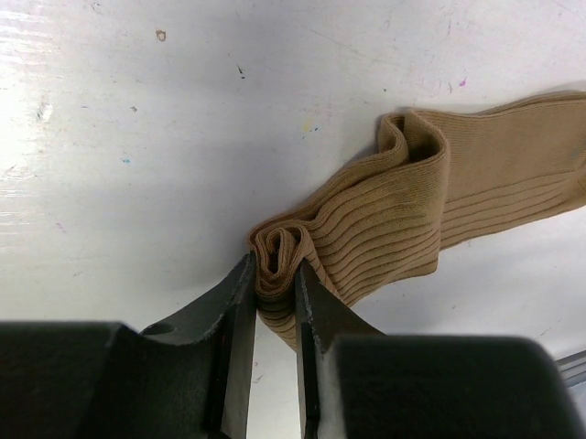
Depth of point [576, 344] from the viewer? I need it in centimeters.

Its depth is about 42.8 centimeters.

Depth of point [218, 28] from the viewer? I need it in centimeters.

Its depth is about 10.6 centimeters.

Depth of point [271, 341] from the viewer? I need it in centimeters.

Its depth is about 19.4 centimeters.

